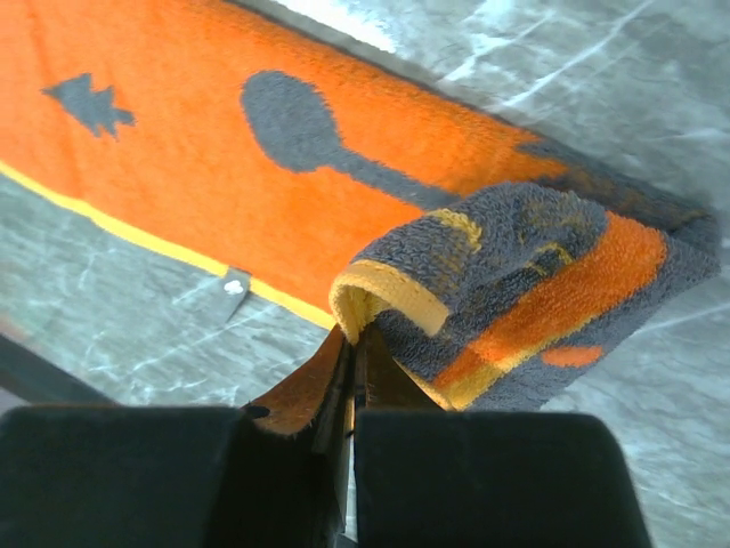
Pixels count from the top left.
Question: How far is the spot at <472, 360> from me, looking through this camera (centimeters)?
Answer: 14.6 cm or so.

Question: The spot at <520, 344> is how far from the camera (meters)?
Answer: Around 0.144 m.

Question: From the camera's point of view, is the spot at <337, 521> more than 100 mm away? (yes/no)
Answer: No

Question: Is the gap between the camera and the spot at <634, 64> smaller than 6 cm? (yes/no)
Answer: No

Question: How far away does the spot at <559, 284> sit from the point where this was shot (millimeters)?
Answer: 136 mm, roughly.

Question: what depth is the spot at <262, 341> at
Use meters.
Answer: It's about 0.253 m away.

